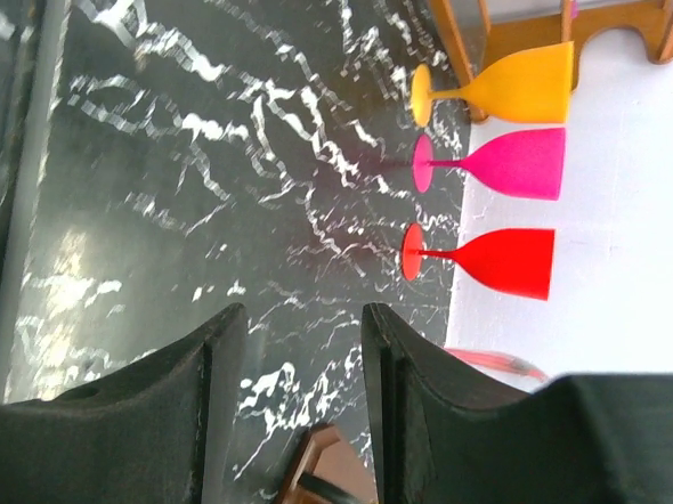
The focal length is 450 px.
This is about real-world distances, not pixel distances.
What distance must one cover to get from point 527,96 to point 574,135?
1.129ft

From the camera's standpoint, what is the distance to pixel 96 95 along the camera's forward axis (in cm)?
20.0

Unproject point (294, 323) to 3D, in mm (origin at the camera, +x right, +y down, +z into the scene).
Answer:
(-33, 57, 358)

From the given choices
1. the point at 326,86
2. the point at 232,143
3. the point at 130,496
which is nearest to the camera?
the point at 130,496

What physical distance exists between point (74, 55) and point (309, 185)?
19.6 cm

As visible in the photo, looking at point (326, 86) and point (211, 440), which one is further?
point (326, 86)

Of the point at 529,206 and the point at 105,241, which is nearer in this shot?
the point at 105,241

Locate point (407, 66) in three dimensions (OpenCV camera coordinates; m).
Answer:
(0.082, -0.213, 0.518)

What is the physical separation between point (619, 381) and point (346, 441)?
430 mm

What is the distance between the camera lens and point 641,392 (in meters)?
0.033

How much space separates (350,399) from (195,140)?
1.037 ft

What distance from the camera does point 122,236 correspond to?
21.7 cm

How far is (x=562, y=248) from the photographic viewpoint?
747 mm

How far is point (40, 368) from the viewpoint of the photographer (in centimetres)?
18.7

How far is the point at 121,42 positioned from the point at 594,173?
748 millimetres

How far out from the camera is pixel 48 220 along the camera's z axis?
0.186 metres

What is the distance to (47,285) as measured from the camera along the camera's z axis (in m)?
0.188

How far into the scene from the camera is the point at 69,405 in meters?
0.064

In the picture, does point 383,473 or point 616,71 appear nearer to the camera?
point 383,473

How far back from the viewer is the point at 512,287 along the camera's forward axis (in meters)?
0.507

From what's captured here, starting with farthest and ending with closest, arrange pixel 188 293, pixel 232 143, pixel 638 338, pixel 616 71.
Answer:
1. pixel 616 71
2. pixel 638 338
3. pixel 232 143
4. pixel 188 293

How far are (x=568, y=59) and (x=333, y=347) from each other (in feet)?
1.219

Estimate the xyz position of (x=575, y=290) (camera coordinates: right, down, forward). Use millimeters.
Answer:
(390, 62, 732)
